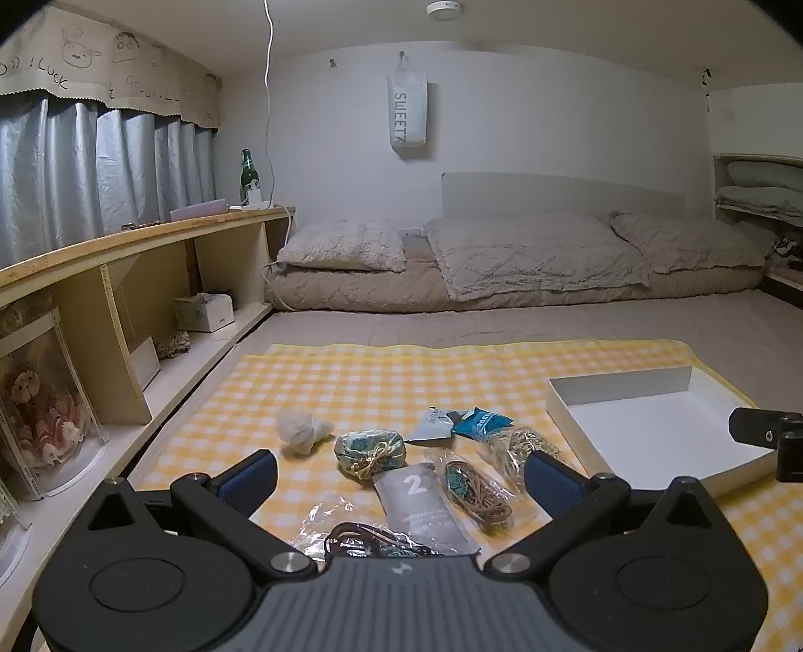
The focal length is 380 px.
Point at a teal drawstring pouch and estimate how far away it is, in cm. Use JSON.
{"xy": [370, 452], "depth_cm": 43.2}
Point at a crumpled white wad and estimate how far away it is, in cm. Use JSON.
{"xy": [301, 432], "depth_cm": 46.5}
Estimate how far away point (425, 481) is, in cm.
40.3
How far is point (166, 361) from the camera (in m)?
0.71
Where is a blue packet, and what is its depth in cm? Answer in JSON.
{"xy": [482, 424], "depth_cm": 52.7}
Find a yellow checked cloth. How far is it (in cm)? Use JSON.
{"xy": [352, 381], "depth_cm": 68.4}
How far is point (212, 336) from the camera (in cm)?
84.2
